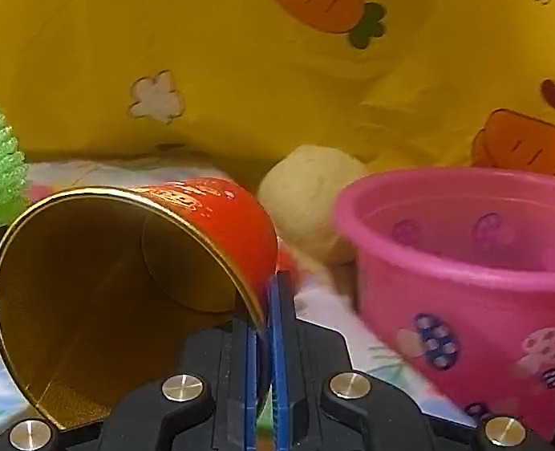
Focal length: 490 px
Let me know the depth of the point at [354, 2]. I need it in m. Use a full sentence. The image puts the point at [354, 2] at a depth of 0.599 meters.
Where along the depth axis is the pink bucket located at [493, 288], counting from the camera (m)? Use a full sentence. From the viewpoint of this photo, the pink bucket located at [493, 288] is 0.232 meters away.
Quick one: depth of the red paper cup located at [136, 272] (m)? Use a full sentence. Measured from the camera, the red paper cup located at [136, 272] is 0.166 meters away.
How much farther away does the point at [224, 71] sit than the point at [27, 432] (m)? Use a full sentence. Seen from the camera, the point at [224, 71] lies further off than the point at [27, 432] by about 0.512 meters.
